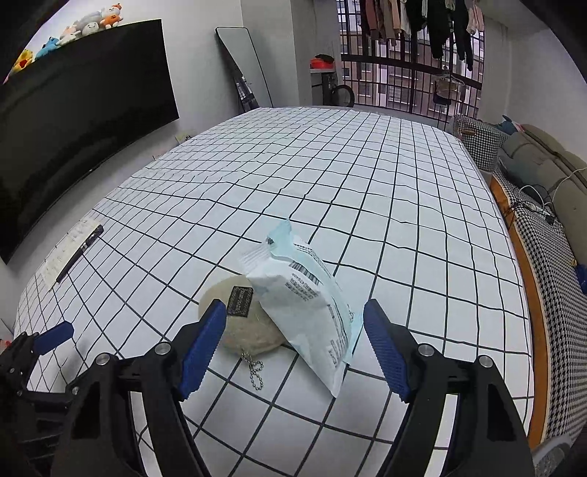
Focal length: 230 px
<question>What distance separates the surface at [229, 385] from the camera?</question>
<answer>Depth: 14.4cm.</answer>
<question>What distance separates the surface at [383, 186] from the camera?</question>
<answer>Depth: 31.5cm.</answer>
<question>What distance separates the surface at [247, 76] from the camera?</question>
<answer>Depth: 165.7cm.</answer>
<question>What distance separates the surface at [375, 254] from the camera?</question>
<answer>Depth: 22.4cm.</answer>
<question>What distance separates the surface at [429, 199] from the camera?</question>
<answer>Depth: 28.9cm.</answer>
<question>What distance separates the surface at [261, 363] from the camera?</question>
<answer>Depth: 15.6cm.</answer>
